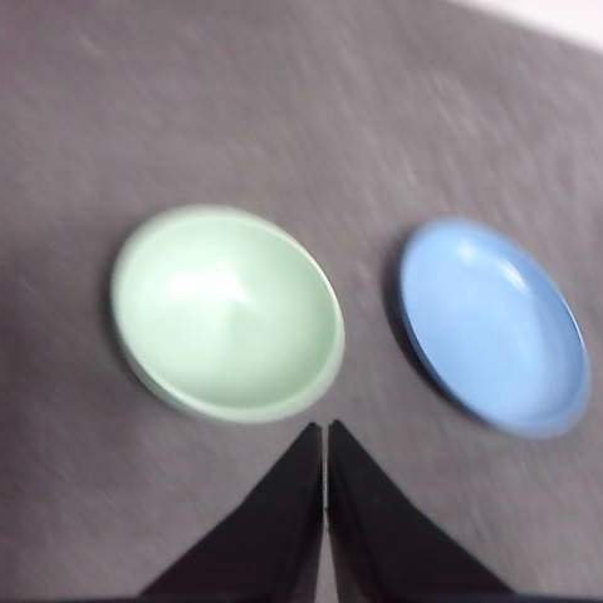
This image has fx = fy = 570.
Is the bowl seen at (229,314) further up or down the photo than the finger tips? up
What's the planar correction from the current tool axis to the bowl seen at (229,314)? left 6.5 centimetres, then down 6.8 centimetres
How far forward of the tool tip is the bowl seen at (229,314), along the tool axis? 24.3 centimetres
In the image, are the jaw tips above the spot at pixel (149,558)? yes
